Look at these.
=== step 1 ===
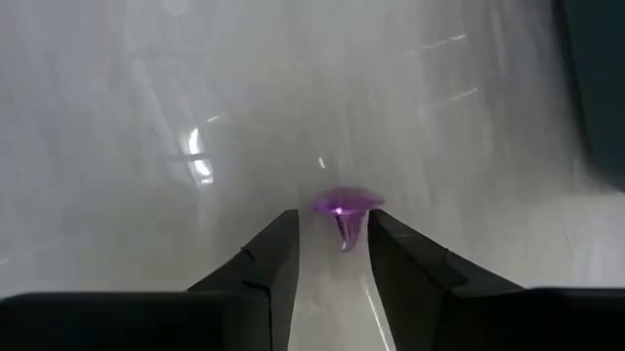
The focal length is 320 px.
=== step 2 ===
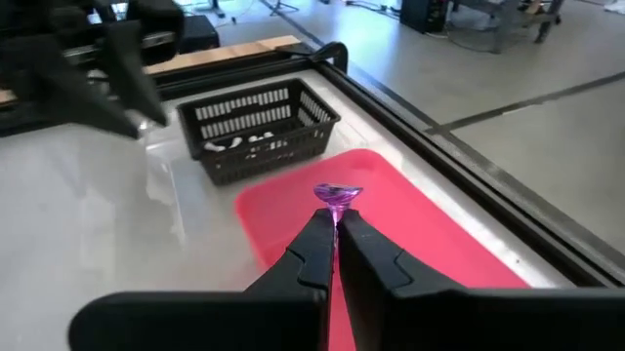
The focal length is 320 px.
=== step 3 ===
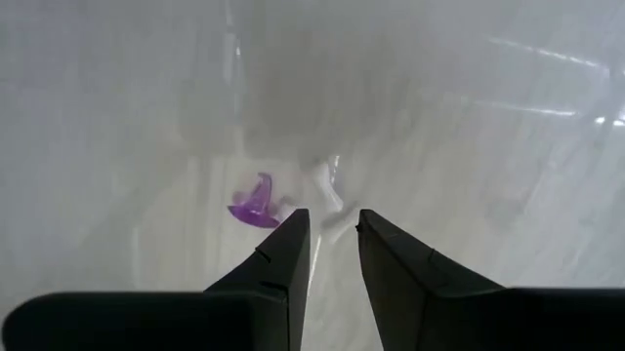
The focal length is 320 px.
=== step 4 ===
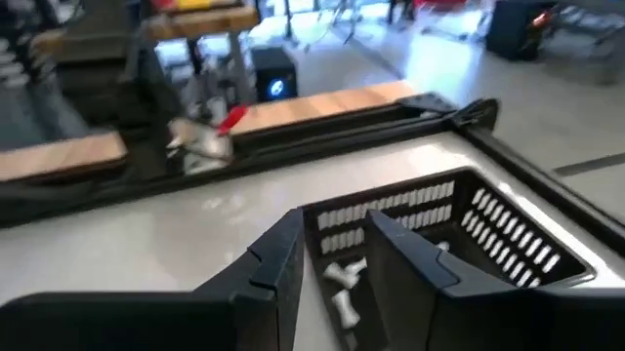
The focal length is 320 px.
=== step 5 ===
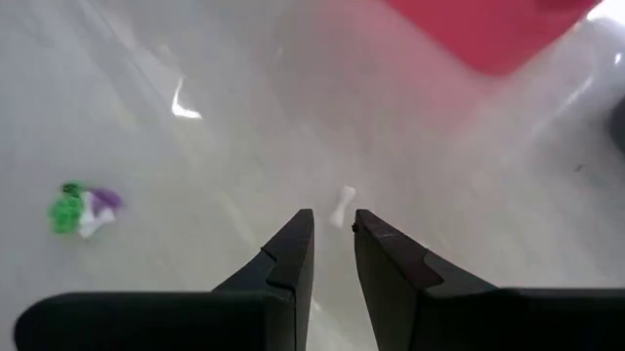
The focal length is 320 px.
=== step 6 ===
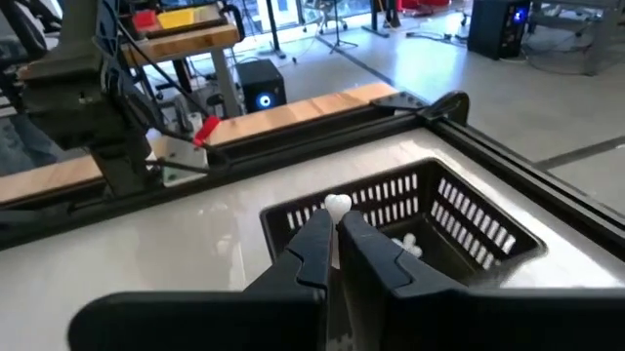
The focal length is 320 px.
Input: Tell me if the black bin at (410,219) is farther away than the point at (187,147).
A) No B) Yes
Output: A
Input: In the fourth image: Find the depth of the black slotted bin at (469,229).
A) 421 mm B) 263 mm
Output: B
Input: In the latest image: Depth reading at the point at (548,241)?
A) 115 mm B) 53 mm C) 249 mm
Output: C
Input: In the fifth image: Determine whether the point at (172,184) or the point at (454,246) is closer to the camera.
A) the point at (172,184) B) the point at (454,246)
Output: B
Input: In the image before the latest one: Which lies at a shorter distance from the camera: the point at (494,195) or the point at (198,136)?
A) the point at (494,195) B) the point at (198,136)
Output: A
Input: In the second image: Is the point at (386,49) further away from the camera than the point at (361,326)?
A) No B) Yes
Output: B
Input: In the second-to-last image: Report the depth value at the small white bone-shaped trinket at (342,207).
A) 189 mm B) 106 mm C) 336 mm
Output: A
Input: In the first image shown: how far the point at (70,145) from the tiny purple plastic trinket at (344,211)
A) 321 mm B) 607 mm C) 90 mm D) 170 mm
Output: C
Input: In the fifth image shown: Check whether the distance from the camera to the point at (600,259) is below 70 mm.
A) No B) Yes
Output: A
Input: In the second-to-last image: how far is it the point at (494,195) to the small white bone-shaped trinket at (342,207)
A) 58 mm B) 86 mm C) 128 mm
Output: B
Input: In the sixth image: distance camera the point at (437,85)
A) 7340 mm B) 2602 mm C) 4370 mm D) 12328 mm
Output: B
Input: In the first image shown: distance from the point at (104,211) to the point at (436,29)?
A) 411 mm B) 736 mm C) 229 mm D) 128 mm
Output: D
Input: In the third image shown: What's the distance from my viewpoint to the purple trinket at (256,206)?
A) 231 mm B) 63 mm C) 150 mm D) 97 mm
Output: C
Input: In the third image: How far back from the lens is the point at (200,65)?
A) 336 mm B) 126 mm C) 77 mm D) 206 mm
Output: B
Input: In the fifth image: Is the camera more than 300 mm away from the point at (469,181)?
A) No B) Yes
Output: A
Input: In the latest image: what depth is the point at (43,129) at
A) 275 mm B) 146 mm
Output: A
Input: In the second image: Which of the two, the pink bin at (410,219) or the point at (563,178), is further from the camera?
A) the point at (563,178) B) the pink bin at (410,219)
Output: A
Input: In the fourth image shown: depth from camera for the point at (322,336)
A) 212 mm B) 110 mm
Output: A
